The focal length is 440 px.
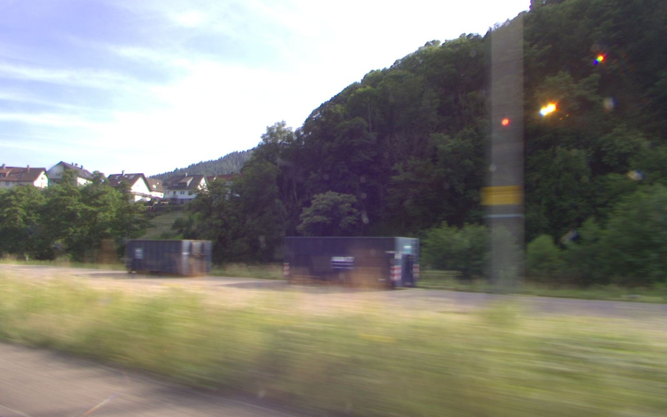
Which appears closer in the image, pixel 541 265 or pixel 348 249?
pixel 348 249

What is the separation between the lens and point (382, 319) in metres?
12.0

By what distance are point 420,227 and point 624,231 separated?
5000 centimetres

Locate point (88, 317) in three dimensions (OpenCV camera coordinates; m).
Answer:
(-3.19, 1.37, 5.64)

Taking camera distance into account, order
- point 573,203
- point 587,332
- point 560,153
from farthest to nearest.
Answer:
point 560,153 > point 573,203 > point 587,332

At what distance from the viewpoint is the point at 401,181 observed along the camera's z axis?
73.1 m

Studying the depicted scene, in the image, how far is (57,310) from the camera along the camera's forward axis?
669 cm

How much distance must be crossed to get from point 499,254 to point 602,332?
2210 cm

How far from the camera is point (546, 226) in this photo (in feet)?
201

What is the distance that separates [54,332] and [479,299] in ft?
53.1

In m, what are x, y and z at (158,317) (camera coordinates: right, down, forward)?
(-2.12, 1.27, 5.28)

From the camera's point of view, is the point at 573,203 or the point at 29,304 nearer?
the point at 29,304

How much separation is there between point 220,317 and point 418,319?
7593 mm

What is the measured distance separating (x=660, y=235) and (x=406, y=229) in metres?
53.3

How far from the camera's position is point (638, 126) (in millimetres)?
72713

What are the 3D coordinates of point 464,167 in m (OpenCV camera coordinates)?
(22.85, -6.86, 78.15)

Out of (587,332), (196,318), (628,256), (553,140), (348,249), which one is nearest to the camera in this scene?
(196,318)

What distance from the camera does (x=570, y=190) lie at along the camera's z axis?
6392 centimetres

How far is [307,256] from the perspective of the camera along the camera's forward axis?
24591mm

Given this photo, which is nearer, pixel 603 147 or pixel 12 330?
pixel 12 330

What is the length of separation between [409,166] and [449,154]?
6814mm

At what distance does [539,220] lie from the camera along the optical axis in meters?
62.6

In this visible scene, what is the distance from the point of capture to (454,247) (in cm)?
3337
